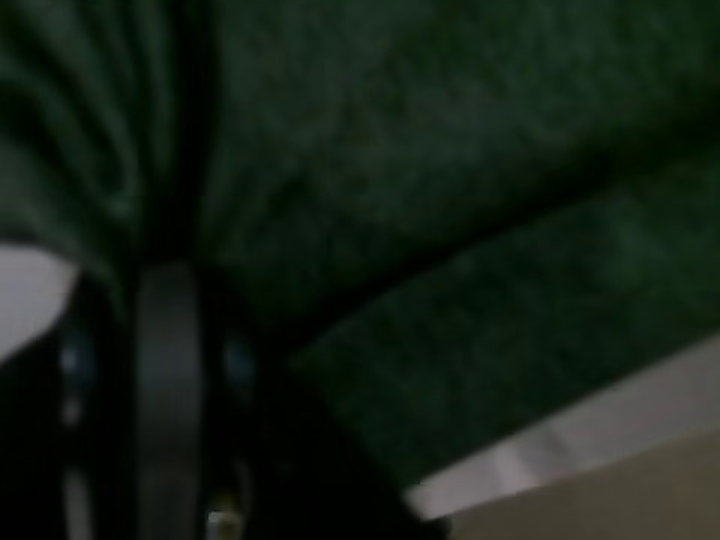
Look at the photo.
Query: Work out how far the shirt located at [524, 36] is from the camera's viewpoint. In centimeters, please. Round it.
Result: 16 cm
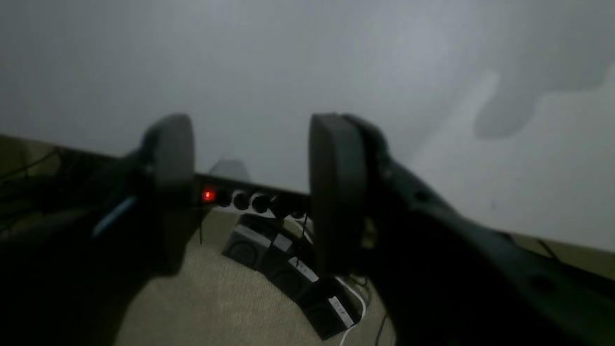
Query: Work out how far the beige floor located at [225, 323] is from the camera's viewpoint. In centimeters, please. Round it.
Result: 93 cm
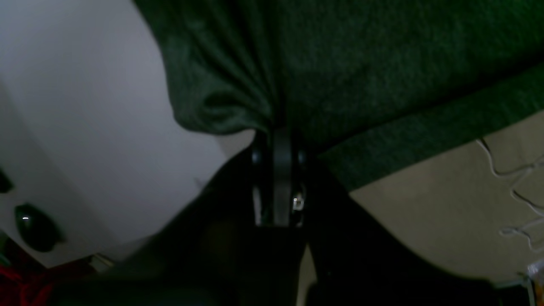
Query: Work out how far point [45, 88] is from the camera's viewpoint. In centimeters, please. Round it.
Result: 18 cm
